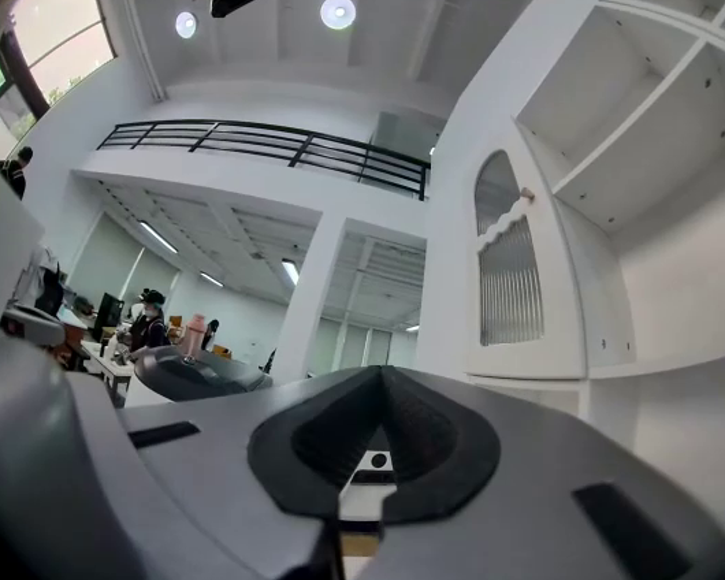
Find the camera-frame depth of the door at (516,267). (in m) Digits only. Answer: 0.35
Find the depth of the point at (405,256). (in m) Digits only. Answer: 2.64
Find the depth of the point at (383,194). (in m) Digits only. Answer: 1.89
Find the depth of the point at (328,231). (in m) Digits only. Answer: 1.70
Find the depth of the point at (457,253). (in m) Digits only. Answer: 1.16
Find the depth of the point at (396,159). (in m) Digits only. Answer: 2.40
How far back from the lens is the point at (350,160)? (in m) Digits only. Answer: 2.23
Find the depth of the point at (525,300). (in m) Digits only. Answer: 0.31
